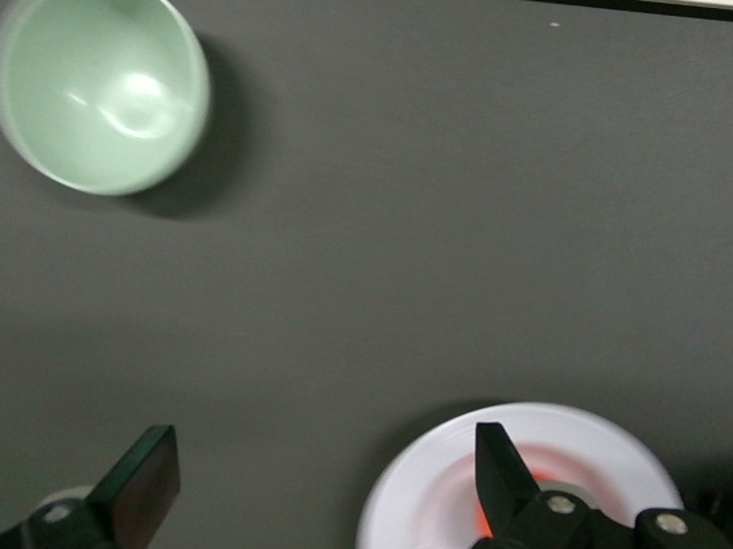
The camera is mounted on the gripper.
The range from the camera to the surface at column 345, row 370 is 381 mm.
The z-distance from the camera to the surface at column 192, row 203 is 372 mm.
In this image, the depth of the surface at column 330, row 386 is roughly 384 mm.
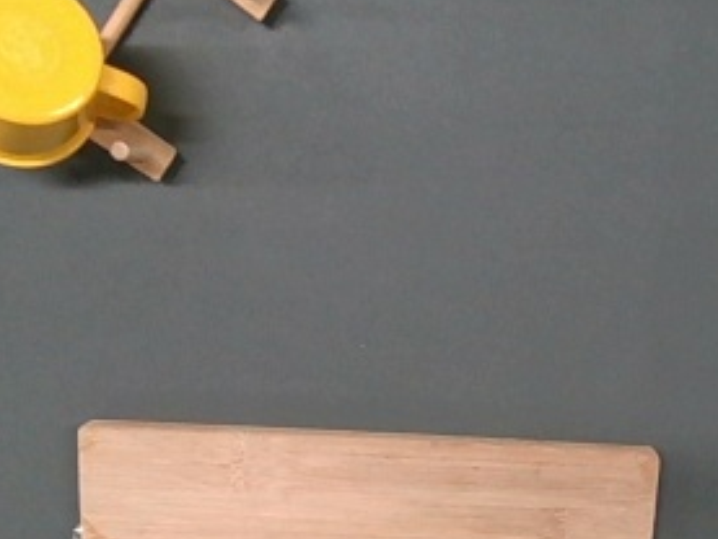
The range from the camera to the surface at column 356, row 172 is 565 mm.
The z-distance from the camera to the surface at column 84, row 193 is 579 mm.
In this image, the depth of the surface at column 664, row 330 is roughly 554 mm.
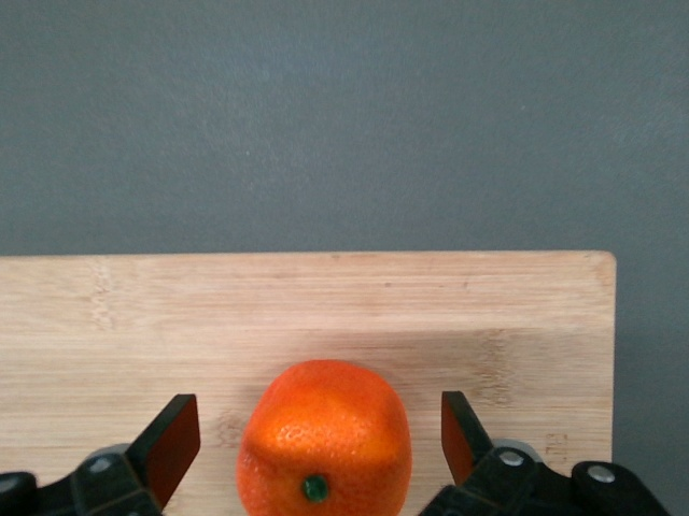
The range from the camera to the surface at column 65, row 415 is 199 mm.
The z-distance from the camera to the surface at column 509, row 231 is 202 mm.
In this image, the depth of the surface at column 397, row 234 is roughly 203 mm.
